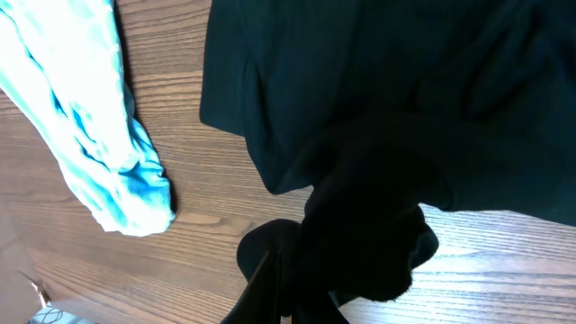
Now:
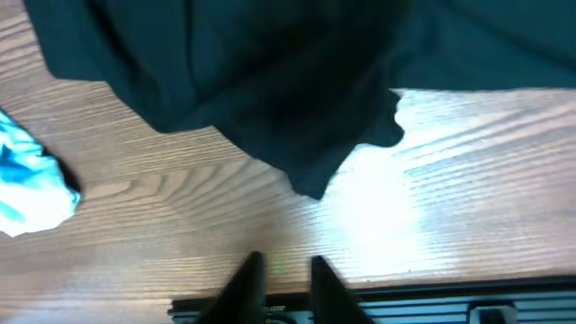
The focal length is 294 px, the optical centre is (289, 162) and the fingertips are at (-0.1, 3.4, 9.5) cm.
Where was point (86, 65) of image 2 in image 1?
[237, 122]
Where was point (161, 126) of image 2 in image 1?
[271, 187]
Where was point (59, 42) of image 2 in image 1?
[222, 100]
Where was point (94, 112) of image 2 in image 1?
[216, 154]
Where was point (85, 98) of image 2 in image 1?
[215, 142]
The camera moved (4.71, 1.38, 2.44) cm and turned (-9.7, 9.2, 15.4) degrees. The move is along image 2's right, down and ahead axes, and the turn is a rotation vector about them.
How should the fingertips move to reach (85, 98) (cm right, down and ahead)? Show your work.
Match in image 1: (215, 142)
Lens distortion: small
Without the rotation = (215, 142) rotated by (9.7, -9.2, -15.4) degrees = (151, 118)
Disparity in x = 151 - 85 = 66 px
Pixels from centre = 151 - 289 = -138 px
Depth = (focal length * move right - pixels from centre * move ahead) / disparity = (294 * 4.71 - (-138) * 2.44) / 66 = (1384.74 - (-336.72)) / 66 = 1721.46 / 66 = 26.1 cm
Right of the camera ≈ -18.3 cm
Down from the camera ≈ -5.8 cm
From the fingertips = (right, down, depth) - fingertips = (-18.3, -5.8, 26.1) - (-0.1, 3.4, 9.5) = (-18.2, -9.2, 16.6) cm
Between the fingers? no
